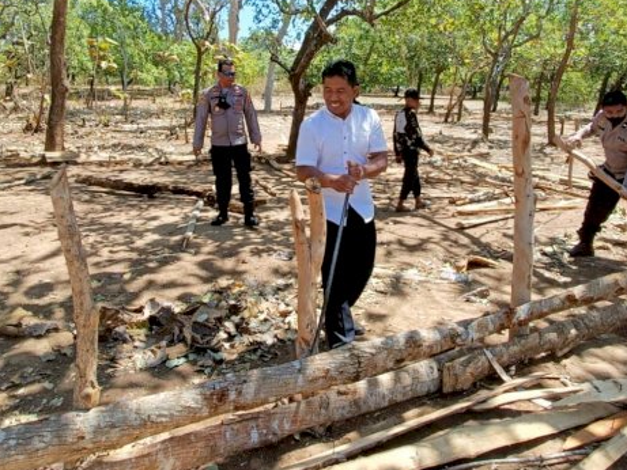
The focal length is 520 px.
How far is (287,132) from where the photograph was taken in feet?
60.8

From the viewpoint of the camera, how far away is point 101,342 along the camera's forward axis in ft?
12.1

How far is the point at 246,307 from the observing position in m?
4.05

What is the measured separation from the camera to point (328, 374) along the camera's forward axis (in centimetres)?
264

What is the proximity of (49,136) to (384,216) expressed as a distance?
7405mm

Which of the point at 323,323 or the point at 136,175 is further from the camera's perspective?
the point at 136,175

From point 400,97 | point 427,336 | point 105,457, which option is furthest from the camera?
point 400,97

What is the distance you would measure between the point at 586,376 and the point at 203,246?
3911mm

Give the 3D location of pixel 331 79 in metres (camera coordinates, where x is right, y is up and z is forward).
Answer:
(0.10, 0.83, 2.84)

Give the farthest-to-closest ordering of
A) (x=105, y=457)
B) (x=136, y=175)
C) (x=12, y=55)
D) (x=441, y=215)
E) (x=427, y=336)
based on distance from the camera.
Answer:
1. (x=12, y=55)
2. (x=136, y=175)
3. (x=441, y=215)
4. (x=427, y=336)
5. (x=105, y=457)

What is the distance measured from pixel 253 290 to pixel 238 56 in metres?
15.1

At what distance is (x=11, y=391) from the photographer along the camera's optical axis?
126 inches

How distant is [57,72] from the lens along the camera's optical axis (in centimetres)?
1016

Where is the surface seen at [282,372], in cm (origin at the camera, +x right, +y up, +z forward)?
(-15, -67, 255)

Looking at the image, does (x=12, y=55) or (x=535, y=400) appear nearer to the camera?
(x=535, y=400)

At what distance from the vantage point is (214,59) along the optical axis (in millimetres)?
17635

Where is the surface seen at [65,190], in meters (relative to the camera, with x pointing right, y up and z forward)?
(-1.00, 0.18, 2.23)

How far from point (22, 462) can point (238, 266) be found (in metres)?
3.12

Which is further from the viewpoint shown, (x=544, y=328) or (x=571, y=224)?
(x=571, y=224)

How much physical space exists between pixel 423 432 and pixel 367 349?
50cm

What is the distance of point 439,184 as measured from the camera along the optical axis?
376 inches

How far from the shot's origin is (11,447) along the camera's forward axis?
2056 mm

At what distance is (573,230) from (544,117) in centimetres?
2431
